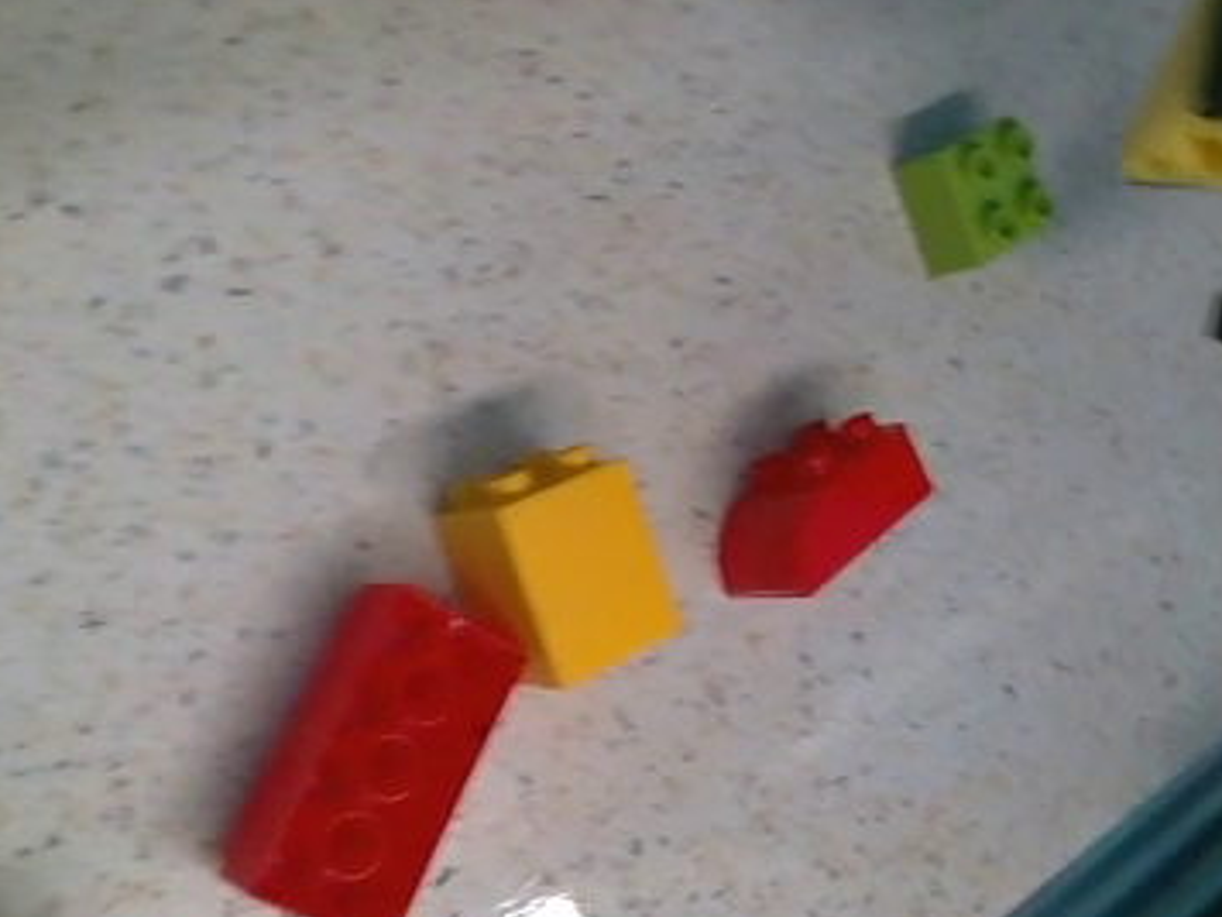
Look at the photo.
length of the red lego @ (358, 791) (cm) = 6
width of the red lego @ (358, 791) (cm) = 4
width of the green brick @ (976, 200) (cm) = 4
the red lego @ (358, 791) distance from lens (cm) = 25
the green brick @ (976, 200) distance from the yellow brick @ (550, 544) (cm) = 16
